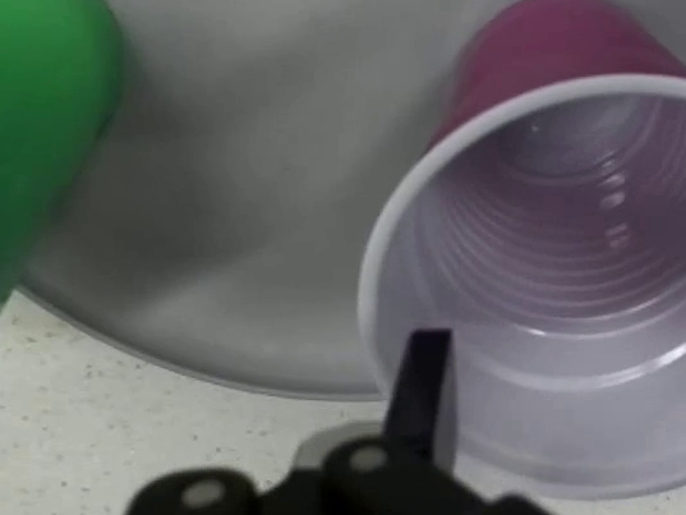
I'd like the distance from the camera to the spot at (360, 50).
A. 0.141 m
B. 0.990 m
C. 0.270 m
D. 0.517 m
C. 0.270 m
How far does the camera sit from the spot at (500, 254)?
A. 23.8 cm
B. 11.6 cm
A. 23.8 cm
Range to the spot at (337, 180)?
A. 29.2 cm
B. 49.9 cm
A. 29.2 cm
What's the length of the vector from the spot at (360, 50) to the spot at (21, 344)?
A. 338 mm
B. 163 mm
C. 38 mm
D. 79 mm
B. 163 mm
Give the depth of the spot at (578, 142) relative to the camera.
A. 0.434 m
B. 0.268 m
B. 0.268 m
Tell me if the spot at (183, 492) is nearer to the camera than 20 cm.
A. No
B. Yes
B. Yes
